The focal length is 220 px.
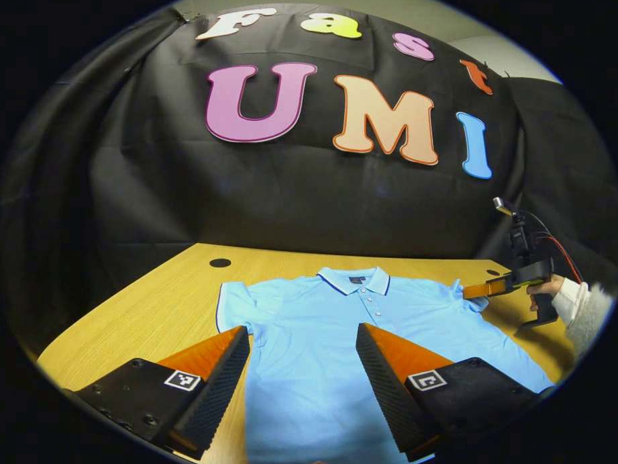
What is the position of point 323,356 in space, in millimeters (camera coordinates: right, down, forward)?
(16, 157, 201)

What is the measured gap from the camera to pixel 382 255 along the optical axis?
60.3 cm

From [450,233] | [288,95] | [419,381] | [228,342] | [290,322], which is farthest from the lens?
[450,233]

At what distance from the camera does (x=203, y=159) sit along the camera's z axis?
511 mm

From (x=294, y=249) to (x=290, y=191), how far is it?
0.183m

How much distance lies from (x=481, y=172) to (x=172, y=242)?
1031 mm

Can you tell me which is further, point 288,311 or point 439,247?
point 439,247

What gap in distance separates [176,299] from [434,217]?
26.87 inches

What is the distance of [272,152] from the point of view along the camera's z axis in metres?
0.515

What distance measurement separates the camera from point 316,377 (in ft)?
0.545

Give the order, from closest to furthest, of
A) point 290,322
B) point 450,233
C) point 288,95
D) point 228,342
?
point 228,342 < point 290,322 < point 288,95 < point 450,233

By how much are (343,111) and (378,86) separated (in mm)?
160

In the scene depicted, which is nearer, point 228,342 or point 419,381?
point 419,381

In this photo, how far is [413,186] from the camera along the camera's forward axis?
544mm

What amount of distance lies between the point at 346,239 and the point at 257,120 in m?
0.442

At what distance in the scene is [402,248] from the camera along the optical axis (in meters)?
0.599

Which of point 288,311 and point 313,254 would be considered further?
point 313,254

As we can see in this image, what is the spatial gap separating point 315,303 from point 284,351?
128mm

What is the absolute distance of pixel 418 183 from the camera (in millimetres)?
542

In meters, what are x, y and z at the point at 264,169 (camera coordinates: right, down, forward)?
(-0.114, -0.185, 0.529)

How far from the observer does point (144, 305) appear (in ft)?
0.796

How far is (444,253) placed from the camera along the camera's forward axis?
1.993 feet

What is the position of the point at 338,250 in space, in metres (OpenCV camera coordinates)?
(0.083, 0.060, 0.597)
